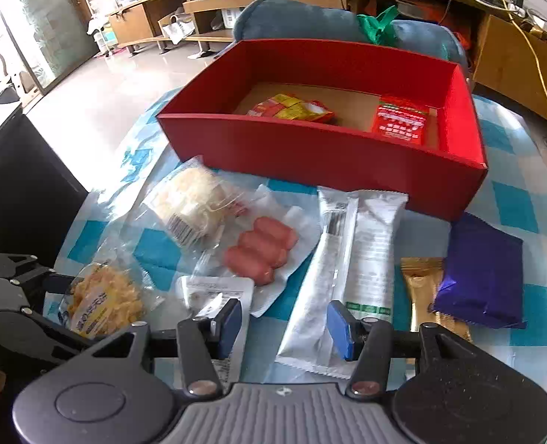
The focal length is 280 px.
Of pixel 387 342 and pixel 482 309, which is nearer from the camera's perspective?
pixel 387 342

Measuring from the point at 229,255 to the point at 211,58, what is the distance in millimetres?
1191

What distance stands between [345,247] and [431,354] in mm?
121

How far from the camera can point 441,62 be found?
0.771 ft

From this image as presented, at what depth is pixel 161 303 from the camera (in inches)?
8.23

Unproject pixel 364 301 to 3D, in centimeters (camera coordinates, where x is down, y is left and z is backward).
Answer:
(5.1, -5.8, -16.6)

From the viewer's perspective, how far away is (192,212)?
0.199m

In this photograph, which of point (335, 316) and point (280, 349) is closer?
point (335, 316)

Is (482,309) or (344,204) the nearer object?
(482,309)

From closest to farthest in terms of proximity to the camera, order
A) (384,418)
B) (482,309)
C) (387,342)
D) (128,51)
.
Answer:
1. (384,418)
2. (387,342)
3. (482,309)
4. (128,51)

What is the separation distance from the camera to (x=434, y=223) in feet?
0.669

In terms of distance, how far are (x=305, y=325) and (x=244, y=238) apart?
0.082 metres

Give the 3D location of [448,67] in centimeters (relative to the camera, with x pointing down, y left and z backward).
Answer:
(-18.4, -19.8, -23.5)

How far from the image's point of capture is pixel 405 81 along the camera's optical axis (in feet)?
0.912

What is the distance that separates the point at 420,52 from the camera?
30.7cm

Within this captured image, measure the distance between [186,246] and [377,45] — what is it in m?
0.297

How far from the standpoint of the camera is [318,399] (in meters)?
0.050

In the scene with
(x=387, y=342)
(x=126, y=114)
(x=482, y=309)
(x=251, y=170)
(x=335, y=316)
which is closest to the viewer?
(x=387, y=342)

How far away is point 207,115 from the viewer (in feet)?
0.713

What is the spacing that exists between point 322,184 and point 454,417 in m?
0.212

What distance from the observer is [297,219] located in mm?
220

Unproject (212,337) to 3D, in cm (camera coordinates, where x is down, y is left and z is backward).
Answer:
(4.2, 2.2, -9.3)

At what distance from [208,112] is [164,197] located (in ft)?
0.445
